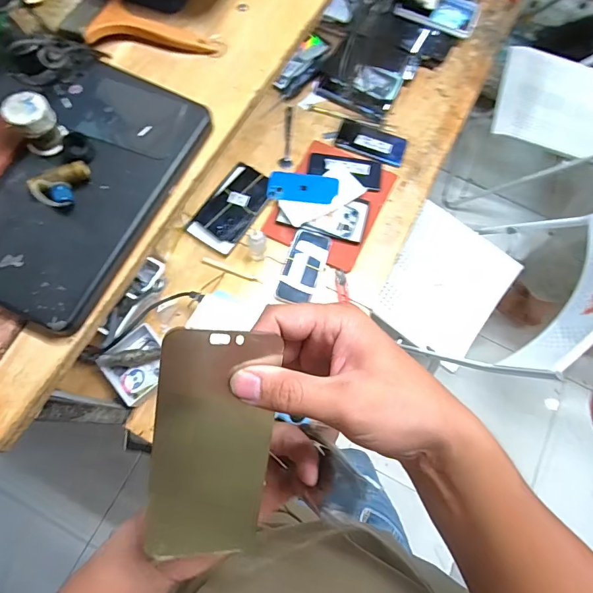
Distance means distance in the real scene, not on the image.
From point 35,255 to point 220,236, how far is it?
0.459 metres

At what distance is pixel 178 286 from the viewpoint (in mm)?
795

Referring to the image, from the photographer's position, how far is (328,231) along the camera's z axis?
80.9cm

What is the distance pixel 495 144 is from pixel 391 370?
1.616m

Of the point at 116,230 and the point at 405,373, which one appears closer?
the point at 405,373

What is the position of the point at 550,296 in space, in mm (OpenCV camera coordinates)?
(689, 1, 1117)

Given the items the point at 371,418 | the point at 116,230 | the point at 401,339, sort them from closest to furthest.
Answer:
the point at 371,418
the point at 116,230
the point at 401,339

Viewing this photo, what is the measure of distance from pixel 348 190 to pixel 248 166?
21.0 centimetres

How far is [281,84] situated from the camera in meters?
0.888

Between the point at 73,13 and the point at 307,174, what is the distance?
48.6 centimetres

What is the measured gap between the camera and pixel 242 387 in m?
0.224

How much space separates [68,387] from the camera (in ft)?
2.351

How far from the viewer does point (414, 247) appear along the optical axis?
1.094 metres

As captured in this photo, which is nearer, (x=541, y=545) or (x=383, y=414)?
(x=383, y=414)

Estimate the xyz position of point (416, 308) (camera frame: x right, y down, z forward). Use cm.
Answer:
(31.9, 3.1, 109.2)

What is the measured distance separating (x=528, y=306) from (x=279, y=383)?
1.364 m

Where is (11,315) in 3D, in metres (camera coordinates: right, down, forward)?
(-0.250, 0.016, 0.361)

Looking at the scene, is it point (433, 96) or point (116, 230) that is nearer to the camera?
point (116, 230)

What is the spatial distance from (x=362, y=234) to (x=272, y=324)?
24.07 inches

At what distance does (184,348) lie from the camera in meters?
0.318

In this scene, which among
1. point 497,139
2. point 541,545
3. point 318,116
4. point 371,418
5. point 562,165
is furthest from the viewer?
point 497,139

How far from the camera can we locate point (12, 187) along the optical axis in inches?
14.62

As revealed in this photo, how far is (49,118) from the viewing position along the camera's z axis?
0.355 meters
